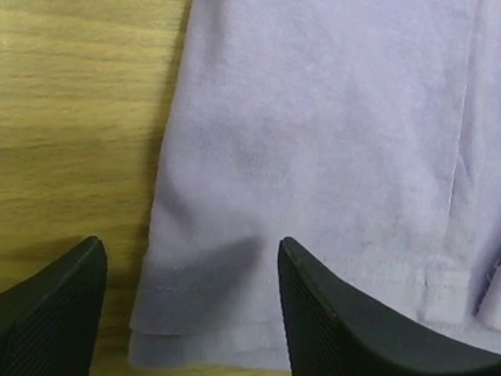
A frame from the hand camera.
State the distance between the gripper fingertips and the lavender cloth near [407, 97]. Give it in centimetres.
9

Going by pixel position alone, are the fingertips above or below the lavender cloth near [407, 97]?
below

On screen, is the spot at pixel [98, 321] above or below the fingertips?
below

